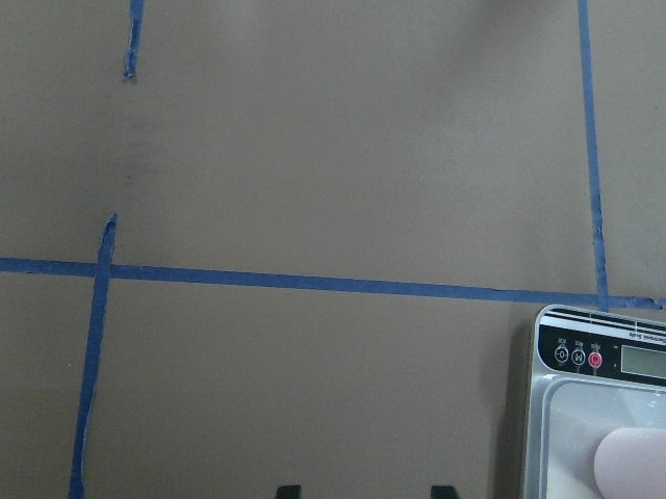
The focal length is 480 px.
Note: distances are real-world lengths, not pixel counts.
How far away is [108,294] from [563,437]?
34.4cm

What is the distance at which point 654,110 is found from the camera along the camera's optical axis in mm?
457

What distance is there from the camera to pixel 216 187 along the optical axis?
1.217 ft

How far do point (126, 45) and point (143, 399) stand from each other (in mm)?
269

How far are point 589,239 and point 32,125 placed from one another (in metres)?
0.456

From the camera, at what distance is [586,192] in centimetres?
42.9

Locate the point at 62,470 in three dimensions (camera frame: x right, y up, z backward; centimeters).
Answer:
(-18.0, -14.6, -32.1)

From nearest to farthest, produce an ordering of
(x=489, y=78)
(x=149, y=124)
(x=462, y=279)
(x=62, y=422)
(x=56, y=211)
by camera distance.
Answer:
(x=62, y=422)
(x=56, y=211)
(x=149, y=124)
(x=462, y=279)
(x=489, y=78)

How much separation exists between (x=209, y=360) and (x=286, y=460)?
3.57 inches

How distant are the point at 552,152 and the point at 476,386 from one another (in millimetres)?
216

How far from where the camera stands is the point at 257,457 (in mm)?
344

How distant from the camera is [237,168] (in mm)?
376

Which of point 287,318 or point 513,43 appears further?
point 513,43

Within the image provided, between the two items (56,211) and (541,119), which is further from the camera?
(541,119)

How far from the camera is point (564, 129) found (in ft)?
1.429

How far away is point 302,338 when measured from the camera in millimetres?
364

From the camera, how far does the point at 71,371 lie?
1.089ft

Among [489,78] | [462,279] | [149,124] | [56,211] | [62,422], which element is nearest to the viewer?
[62,422]

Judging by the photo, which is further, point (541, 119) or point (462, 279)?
point (541, 119)

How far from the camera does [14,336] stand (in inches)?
12.95

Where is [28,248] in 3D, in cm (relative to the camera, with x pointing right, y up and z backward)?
(-21.4, 0.2, -34.0)

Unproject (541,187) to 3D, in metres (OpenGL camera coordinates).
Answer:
(0.181, 0.056, -0.422)

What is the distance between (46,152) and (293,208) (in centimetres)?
18.5
